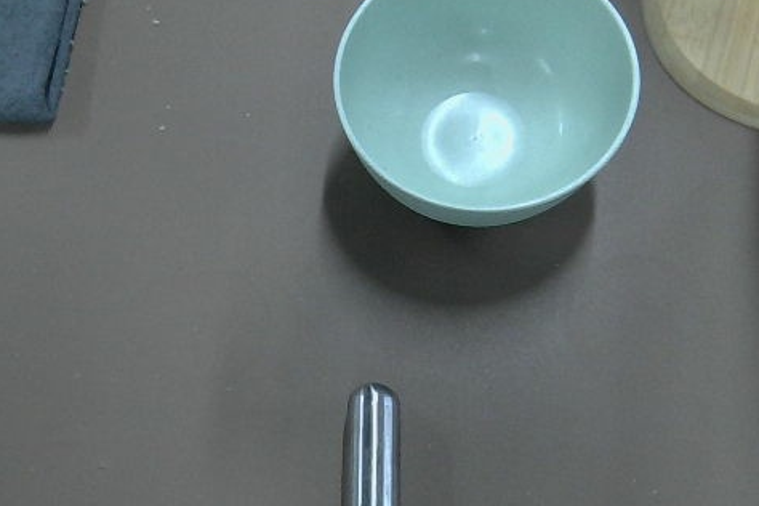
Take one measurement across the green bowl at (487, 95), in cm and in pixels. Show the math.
Real span ~ 13.0 cm
Edges: (337, 104), (636, 104)
Apparent span = 636 - 337 = 299 px
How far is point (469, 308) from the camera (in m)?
0.360
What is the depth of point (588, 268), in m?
0.361
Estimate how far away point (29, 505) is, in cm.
35.0
